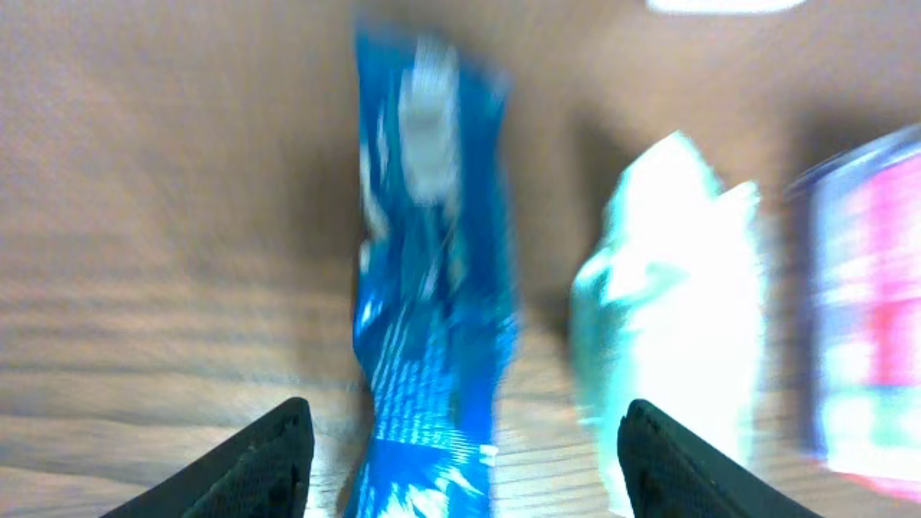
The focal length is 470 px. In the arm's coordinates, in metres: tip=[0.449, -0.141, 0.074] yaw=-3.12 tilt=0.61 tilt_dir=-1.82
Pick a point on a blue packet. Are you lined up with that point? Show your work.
Blue packet: pixel (436, 325)
Spot straight below the gripper: (432, 391)
Gap right in the image ≈ 0.001 m
Gap up in the image ≈ 0.019 m
Image right, in the arm's axes = (cos(yaw), sin(yaw)) = (cos(-3.12), sin(-3.12)) = (-1.000, -0.022)
Image up, in the arm's axes = (-sin(yaw), cos(yaw)) = (0.022, -1.000)
Move = gap right · image right + gap up · image up = 0.001 · (-1.000, -0.022) + 0.019 · (0.022, -1.000) = (-0.001, -0.019) m
New position = tip + move = (0.449, -0.141) + (-0.001, -0.019) = (0.448, -0.160) m
Length of the move = √((-0.001)² + (-0.019)²) = 0.019 m
Lined up (within 0.02 m)? 0.019 < 0.02, so yes
